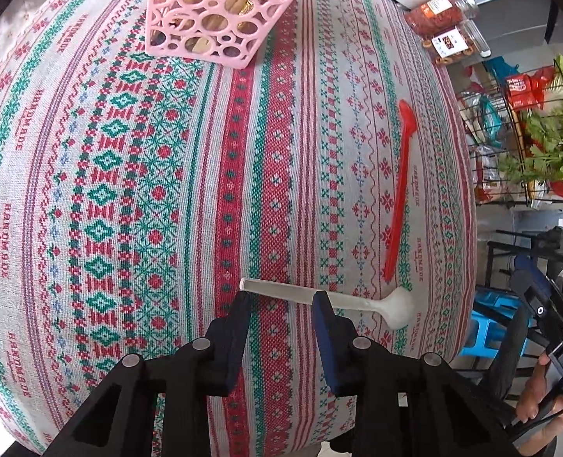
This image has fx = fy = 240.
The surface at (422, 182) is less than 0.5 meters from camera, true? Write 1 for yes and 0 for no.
1
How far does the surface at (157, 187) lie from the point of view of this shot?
0.109 meters.
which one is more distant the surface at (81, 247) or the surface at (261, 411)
The surface at (261, 411).
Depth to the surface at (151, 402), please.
0.050 meters.
